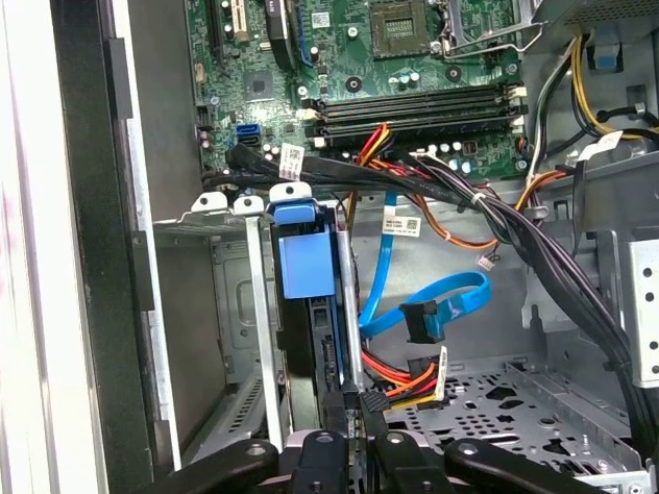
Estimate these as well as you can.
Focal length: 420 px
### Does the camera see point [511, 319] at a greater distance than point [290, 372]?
Yes

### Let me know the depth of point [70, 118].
15.6 cm

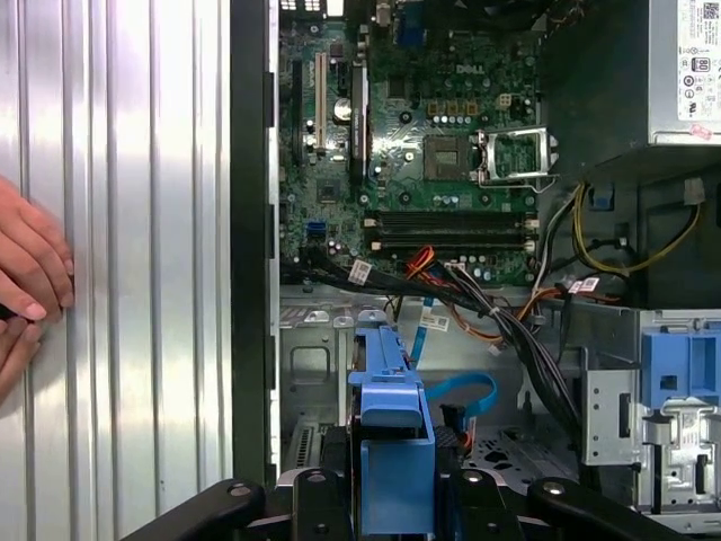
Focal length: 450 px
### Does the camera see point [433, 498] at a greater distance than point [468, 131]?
No

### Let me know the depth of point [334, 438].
14.2 cm

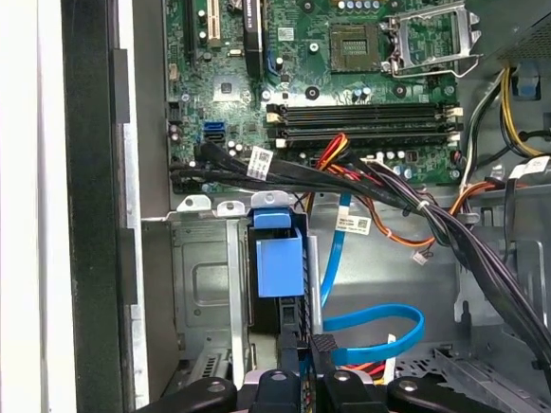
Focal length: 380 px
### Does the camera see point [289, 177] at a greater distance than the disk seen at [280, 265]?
Yes

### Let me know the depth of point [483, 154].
32.7 cm

